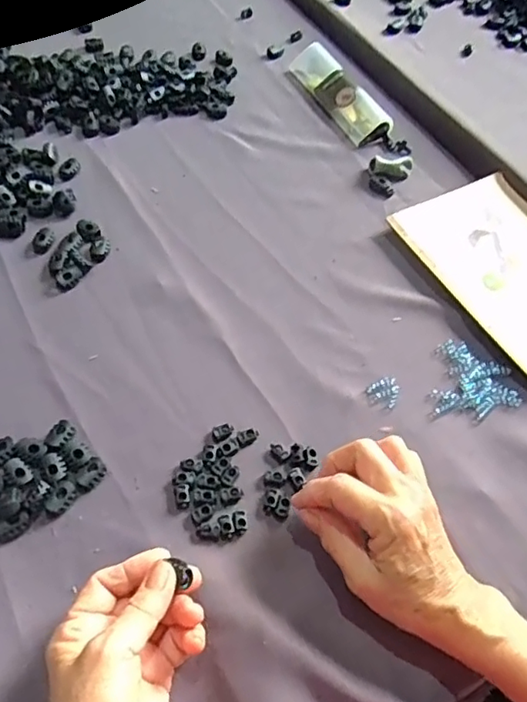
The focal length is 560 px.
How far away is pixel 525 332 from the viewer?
0.475 meters

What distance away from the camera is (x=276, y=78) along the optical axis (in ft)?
2.187

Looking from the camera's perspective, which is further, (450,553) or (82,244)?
(82,244)

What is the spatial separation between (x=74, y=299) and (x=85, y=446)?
5.44 inches

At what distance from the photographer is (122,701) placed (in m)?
0.270

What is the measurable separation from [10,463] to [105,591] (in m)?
0.120

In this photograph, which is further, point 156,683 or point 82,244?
point 82,244

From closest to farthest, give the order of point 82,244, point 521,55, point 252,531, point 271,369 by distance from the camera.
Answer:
1. point 252,531
2. point 271,369
3. point 82,244
4. point 521,55

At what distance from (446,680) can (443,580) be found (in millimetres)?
82

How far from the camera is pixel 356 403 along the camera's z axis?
437mm

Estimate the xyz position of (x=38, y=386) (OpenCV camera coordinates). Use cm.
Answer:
(-17.1, 2.7, 42.4)

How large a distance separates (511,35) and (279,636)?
75.3 centimetres

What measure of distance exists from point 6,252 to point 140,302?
0.435ft

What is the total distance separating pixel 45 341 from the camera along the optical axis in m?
0.449

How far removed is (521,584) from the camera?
1.211ft

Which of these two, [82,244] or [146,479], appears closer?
[146,479]

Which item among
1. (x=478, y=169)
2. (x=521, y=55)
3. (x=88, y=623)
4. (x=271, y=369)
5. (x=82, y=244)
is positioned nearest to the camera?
(x=88, y=623)

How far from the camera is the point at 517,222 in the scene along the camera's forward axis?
539 mm

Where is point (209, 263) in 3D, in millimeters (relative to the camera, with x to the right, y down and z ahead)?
(-49, -78, 500)

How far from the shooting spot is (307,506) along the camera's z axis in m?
0.357

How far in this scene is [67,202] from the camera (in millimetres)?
520

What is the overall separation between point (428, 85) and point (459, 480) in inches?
18.36

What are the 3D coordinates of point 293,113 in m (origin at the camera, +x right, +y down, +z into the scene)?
(0.034, -0.270, 0.635)
